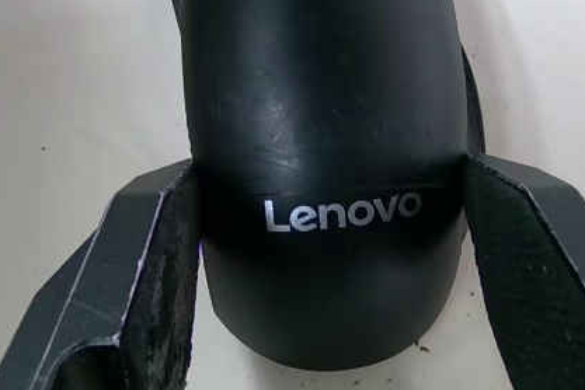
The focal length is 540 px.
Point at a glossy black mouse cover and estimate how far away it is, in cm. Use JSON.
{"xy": [324, 65], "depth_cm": 9.2}
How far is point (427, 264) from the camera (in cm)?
9.1
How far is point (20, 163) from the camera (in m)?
0.12
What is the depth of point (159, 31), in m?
0.14
